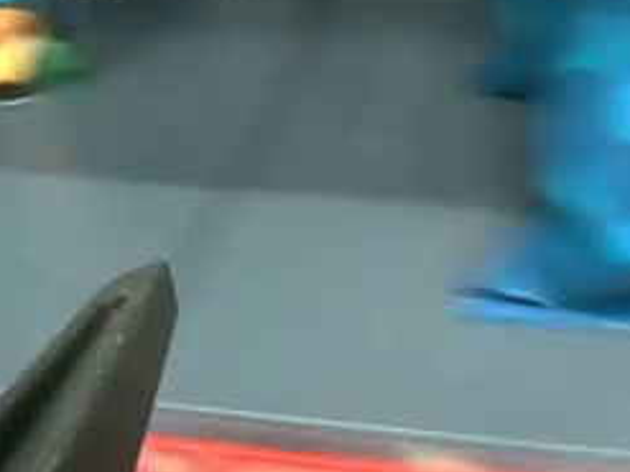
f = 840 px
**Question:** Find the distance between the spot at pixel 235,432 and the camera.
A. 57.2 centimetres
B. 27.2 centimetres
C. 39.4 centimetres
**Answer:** B

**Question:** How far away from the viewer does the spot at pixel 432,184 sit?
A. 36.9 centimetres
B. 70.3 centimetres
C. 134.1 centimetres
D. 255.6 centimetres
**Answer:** A

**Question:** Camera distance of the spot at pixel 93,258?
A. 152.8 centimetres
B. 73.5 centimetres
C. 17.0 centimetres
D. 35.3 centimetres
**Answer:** D

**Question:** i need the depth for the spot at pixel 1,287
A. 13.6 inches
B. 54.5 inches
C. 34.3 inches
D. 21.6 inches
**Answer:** A

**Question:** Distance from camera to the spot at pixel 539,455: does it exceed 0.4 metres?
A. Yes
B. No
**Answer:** B

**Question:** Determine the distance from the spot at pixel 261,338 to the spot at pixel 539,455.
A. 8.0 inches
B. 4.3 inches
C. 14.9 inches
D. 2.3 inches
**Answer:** B

